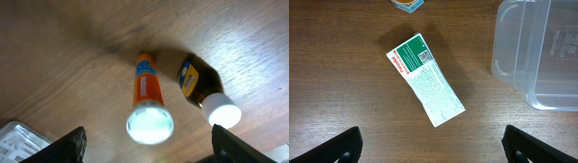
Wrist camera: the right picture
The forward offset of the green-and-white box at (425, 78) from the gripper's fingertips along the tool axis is 10.3 cm.
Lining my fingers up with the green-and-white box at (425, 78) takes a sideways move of 1.1 cm to the left.
